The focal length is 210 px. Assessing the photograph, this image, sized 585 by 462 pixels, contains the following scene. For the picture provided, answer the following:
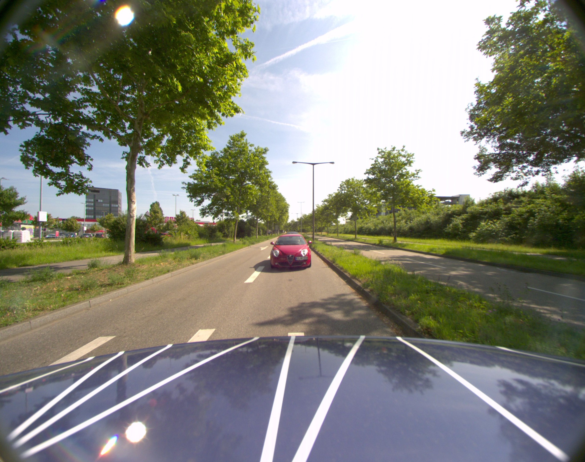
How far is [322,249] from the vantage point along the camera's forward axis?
1528 centimetres

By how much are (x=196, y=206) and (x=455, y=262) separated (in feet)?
75.5

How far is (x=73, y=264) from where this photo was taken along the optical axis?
1099 cm

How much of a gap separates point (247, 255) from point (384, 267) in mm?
9581

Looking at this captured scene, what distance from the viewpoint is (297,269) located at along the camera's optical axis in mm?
9045

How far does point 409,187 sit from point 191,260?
20156 mm

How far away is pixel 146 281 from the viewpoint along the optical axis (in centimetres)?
675

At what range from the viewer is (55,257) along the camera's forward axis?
453 inches

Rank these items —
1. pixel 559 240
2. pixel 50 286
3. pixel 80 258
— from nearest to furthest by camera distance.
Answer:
pixel 50 286 → pixel 80 258 → pixel 559 240

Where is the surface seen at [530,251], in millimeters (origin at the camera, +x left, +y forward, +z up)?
(-17237, 14927, -1298)

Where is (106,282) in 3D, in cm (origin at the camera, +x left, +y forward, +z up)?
(513, 563, -136)

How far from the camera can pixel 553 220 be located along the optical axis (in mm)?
18462

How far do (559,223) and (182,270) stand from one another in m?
29.5

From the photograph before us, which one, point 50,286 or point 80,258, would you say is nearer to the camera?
point 50,286

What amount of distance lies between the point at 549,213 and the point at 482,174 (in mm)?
6613

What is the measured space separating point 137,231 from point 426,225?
129 feet

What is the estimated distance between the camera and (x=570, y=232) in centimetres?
1713

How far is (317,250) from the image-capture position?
14.7 m

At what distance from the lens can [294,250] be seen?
848 cm

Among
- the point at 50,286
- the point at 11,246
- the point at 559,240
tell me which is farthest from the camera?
the point at 559,240

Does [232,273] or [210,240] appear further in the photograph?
[210,240]

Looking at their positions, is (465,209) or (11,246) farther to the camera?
(465,209)

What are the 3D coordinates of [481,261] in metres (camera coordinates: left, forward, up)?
(-10.14, 11.07, -1.50)
